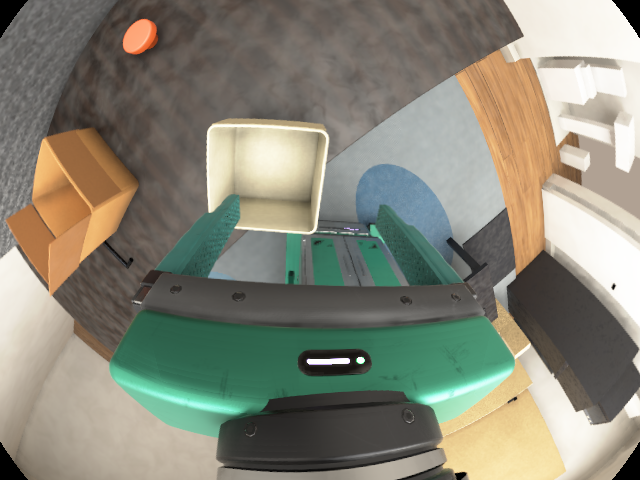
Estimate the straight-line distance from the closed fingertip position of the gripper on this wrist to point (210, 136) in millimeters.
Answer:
137

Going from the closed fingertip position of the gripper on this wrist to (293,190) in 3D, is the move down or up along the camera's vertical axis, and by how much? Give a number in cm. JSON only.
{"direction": "up", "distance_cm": 5.1}

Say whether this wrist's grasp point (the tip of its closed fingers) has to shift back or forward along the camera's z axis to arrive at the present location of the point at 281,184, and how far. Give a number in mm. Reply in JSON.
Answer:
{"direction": "forward", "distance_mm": 137}

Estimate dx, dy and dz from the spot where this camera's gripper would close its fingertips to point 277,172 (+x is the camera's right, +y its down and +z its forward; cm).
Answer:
(-5.6, -7.6, 12.8)

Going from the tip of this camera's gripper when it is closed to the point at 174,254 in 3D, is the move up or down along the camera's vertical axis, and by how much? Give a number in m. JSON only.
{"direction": "down", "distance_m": 0.035}

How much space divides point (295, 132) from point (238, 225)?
6.29 inches

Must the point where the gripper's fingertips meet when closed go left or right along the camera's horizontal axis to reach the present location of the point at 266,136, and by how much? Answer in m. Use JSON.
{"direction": "left", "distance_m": 0.069}

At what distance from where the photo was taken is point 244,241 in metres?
1.338

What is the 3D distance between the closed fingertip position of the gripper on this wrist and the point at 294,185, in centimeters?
15.4

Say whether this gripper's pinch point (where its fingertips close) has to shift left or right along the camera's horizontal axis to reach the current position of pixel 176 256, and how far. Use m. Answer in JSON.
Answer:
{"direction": "left", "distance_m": 0.064}

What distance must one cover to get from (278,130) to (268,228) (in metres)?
0.152

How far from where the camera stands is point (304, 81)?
0.894ft

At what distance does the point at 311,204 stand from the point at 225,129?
0.163 m

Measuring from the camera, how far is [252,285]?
0.076m

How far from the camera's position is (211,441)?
107.89 inches

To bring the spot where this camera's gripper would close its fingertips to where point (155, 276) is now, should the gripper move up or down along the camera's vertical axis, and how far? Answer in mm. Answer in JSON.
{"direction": "down", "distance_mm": 44}

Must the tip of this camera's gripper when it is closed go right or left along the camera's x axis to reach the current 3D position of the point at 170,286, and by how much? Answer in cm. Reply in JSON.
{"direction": "left", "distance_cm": 4.4}

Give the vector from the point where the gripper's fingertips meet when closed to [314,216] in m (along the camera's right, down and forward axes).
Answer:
(0.003, -0.001, 0.067)

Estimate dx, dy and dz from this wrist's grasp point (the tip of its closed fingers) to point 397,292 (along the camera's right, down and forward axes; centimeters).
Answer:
(3.8, 4.7, -12.6)

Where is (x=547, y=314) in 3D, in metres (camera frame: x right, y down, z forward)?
(2.101, 0.688, 1.268)
